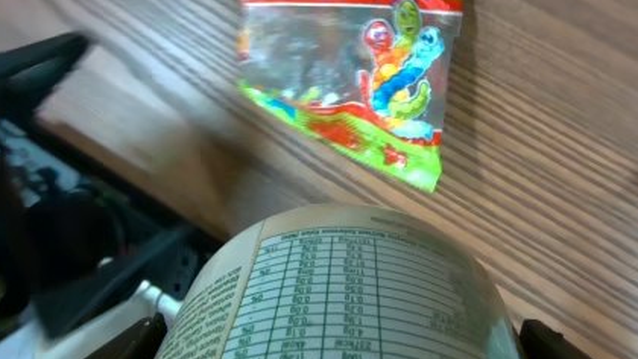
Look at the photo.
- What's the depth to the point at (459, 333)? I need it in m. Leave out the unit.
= 0.071
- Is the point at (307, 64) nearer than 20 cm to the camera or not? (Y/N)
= N
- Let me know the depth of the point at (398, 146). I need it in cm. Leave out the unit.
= 28.2
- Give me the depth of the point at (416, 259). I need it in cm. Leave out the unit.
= 8.3
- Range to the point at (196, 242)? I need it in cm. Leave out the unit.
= 42.5
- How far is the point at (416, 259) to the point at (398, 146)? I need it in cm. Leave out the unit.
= 20.4
